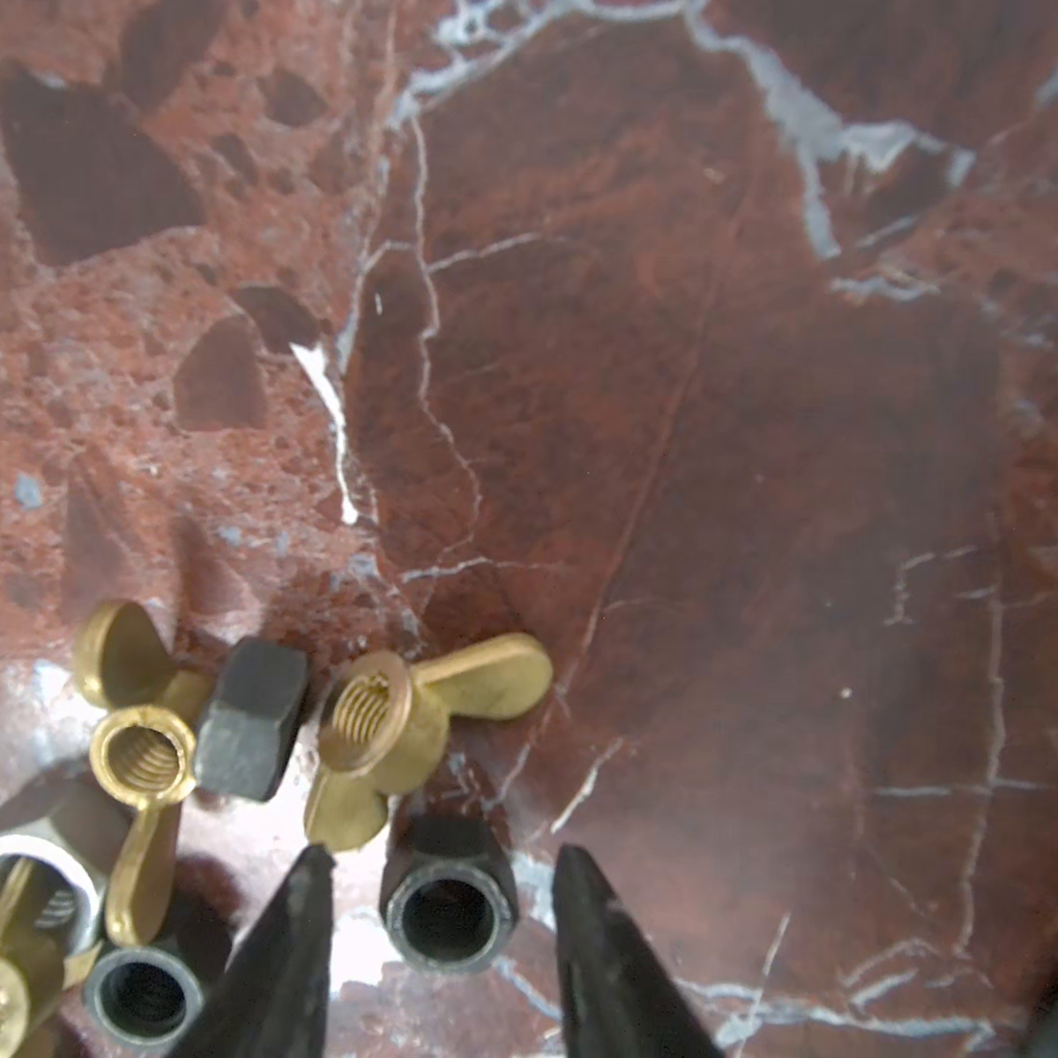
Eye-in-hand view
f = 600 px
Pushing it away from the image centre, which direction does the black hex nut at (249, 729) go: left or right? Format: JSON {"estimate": "left"}
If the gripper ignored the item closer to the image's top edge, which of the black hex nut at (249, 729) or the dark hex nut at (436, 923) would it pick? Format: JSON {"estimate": "the dark hex nut"}
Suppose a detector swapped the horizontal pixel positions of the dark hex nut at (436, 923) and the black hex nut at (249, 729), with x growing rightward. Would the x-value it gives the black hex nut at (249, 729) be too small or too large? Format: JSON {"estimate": "too large"}
